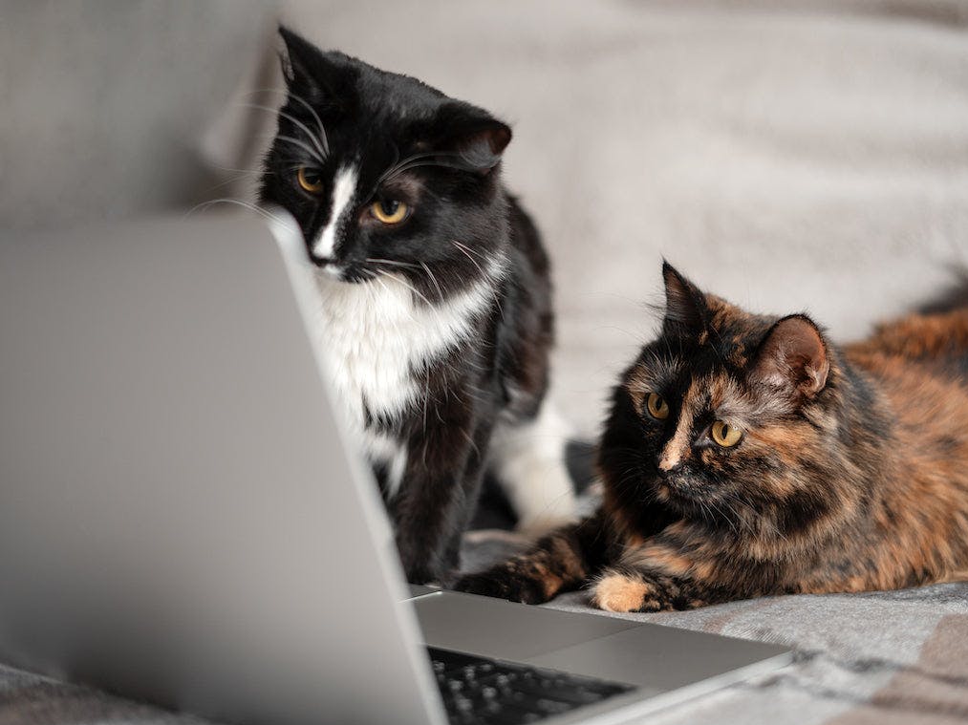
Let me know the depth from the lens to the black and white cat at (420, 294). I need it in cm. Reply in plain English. Its depth is about 101.8 cm.
